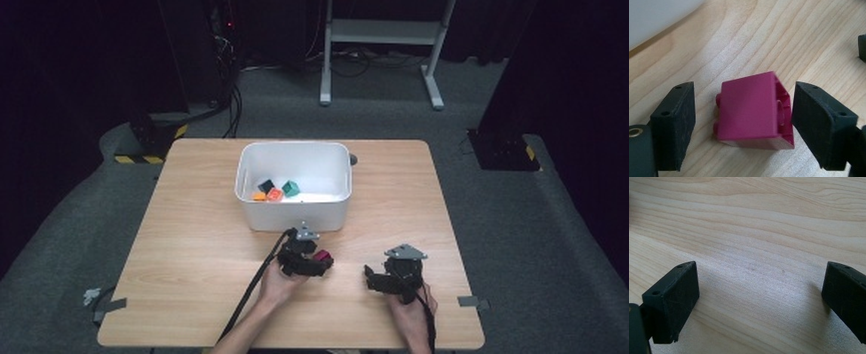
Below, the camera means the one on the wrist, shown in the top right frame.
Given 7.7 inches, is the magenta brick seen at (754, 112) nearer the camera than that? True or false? True.
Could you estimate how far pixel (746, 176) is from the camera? 3.9 inches.
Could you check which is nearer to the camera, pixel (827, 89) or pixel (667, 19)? Pixel (667, 19).
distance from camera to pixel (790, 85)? 5.2 inches.
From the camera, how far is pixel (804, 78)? 5.4 inches.
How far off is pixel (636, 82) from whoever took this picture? 4.1 inches.
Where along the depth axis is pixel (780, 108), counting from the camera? 3.5 inches.
